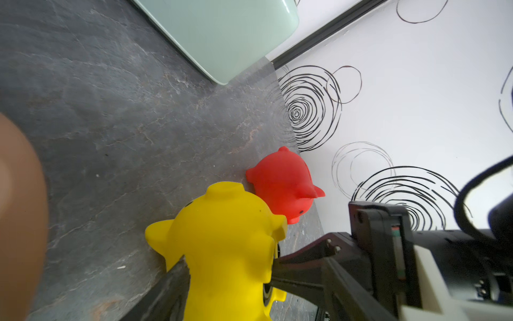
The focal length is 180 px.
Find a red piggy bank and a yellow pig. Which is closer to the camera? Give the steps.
Red piggy bank: at (280, 183), depth: about 28.3 cm
Yellow pig: at (221, 244), depth: about 12.2 cm
Comparison: 12.2 < 28.3
Closer: yellow pig
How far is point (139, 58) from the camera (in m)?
0.209
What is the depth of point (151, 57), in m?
0.224
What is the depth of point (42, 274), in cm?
11.0
